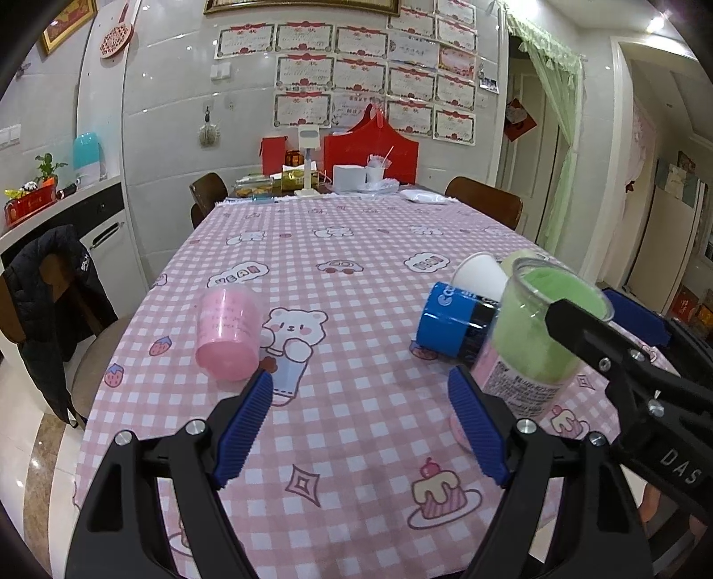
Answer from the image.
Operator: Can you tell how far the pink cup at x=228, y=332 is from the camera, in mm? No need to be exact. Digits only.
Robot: 196
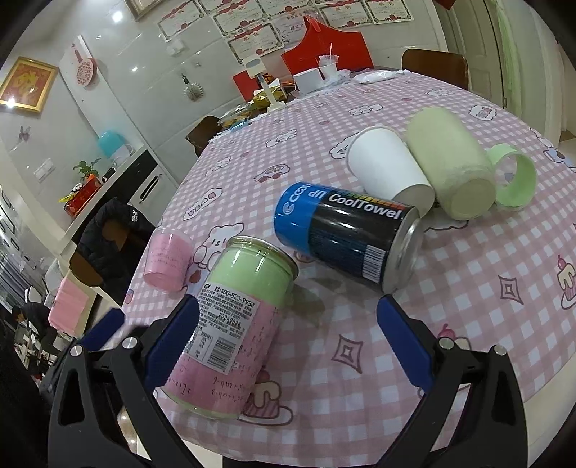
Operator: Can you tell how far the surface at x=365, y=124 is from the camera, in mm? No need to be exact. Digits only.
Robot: 367
